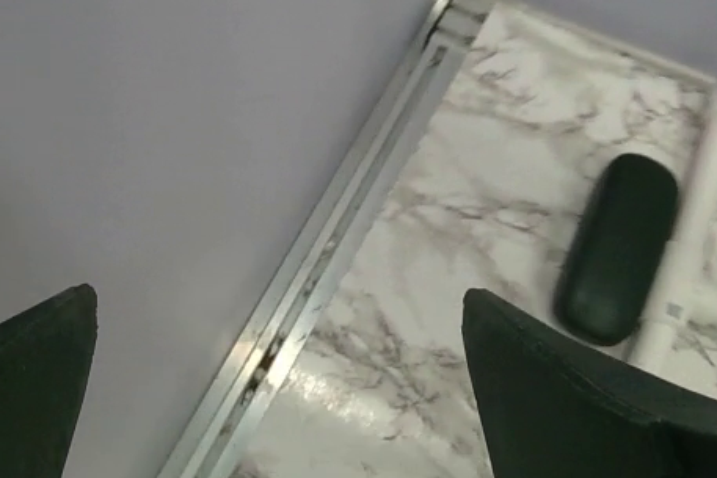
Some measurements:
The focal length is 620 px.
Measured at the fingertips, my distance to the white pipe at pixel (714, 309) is 17.4 inches.
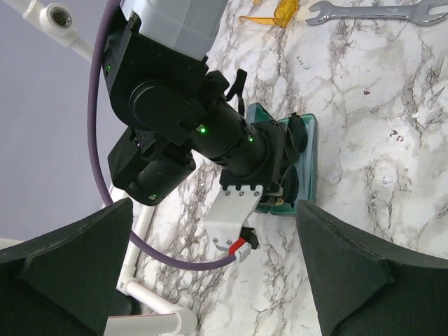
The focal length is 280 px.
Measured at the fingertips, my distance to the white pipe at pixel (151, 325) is 11.9 inches.
